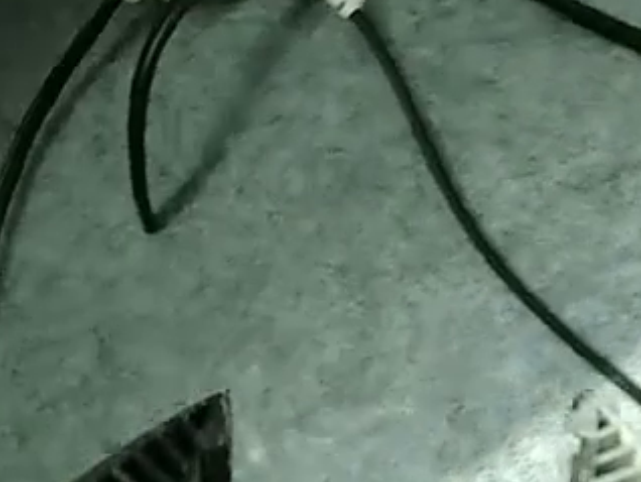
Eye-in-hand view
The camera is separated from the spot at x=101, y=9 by 27 centimeters.
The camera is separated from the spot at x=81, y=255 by 27 centimeters.
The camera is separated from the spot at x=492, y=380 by 24 centimeters.
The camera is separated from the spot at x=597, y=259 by 23 centimeters.
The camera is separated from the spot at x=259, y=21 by 26 centimeters.
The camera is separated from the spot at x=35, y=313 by 27 centimeters.
